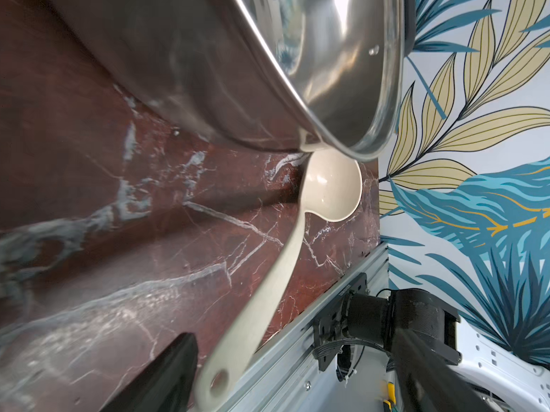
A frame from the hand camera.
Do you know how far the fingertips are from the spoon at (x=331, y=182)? 9.4 inches
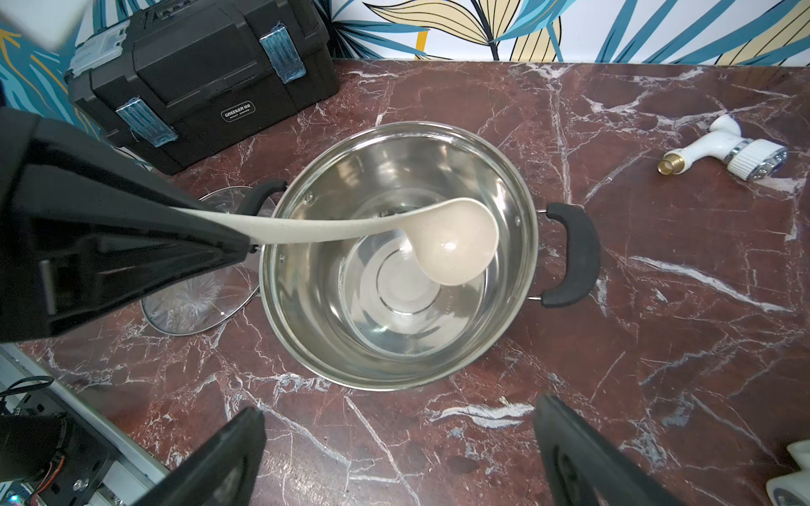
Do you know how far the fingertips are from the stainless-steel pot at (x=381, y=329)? 10.0 inches
